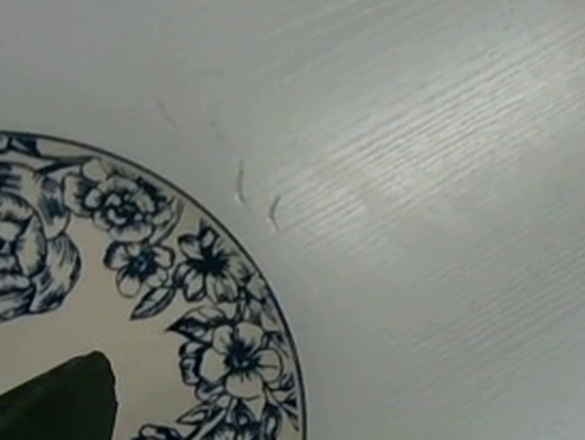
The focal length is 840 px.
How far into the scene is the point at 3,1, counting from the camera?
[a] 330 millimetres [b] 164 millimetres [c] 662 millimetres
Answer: a
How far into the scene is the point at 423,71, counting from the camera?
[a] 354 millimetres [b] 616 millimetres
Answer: a
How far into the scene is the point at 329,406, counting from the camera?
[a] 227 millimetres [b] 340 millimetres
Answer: b
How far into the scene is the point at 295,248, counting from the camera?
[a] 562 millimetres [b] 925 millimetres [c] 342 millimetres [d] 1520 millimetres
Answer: c
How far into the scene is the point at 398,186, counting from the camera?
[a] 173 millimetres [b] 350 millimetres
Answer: b
